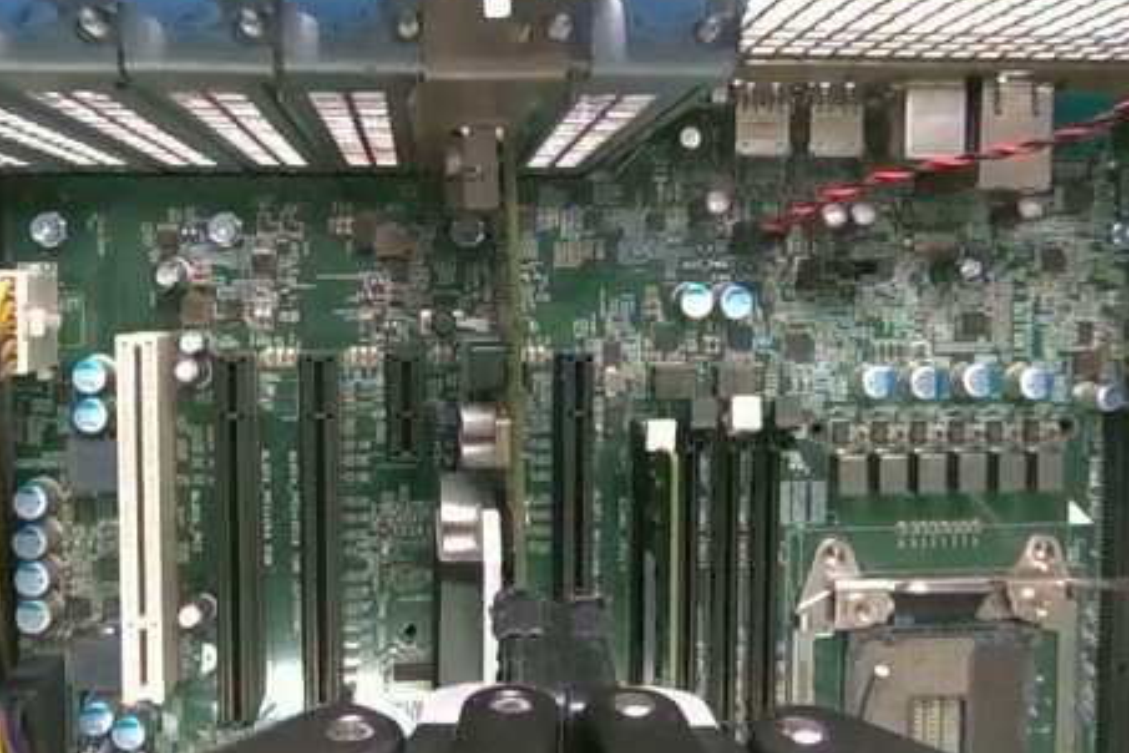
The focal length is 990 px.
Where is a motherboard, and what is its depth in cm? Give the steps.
Position in the image: (808, 445)
Opposite edges: (13, 446), (1105, 446)
Size in pixels = 1105 - 13 = 1092 px
Actual size ≈ 27.5 cm
Depth = focal length · actual size / size in pixels = 990 · 27.5 / 1092 = 24.9 cm
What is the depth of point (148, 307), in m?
0.236
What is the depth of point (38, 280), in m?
0.221
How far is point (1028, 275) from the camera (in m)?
0.250
